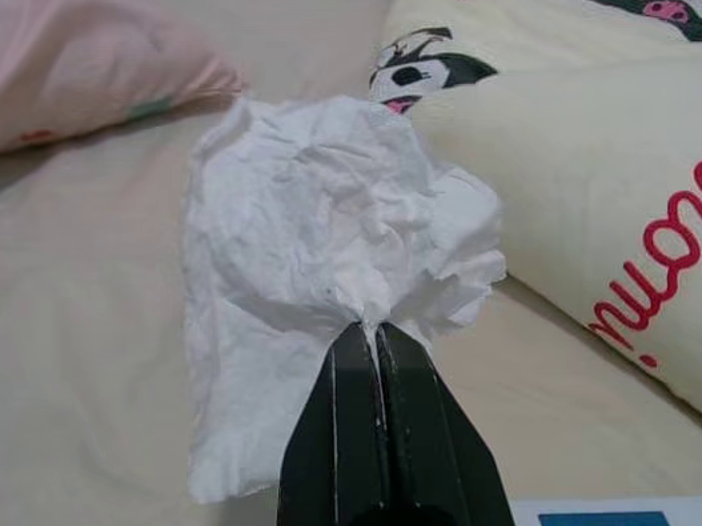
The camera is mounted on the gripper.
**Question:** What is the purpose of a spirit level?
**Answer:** A spirit level is used to check whether a surface is perfectly horizontal or vertical.

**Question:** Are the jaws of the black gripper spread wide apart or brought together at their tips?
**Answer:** The jaws of the gripper are brought together at their tips.

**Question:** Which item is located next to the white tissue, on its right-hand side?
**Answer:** A cream pillow with red lettering

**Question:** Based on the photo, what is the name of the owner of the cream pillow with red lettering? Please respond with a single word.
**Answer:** Unknown

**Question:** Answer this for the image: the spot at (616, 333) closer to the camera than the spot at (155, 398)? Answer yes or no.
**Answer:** no

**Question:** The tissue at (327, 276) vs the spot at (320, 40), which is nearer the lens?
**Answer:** the tissue at (327, 276)

